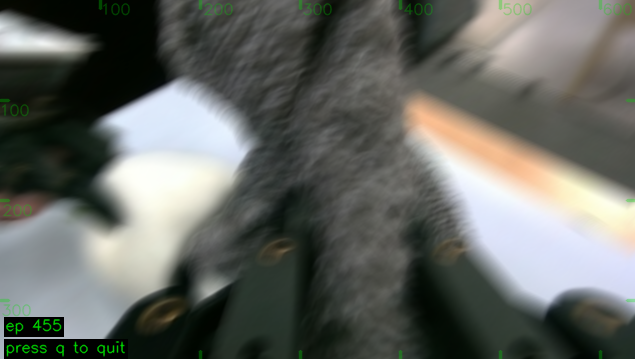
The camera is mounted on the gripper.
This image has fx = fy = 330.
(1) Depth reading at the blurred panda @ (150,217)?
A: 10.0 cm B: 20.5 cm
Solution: B
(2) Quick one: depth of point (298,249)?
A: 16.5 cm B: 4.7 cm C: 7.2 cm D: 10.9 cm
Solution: C
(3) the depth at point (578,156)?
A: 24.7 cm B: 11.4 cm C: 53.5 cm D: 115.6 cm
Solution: D
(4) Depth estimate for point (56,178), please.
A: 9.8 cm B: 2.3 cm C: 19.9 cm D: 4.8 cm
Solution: C
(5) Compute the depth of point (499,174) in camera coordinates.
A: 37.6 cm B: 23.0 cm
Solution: A
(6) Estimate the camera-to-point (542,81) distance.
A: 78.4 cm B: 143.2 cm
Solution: B
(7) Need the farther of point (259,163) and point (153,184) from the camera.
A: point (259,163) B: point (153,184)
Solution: B
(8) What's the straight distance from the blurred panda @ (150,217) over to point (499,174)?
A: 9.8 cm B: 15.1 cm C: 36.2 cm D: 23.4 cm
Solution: C
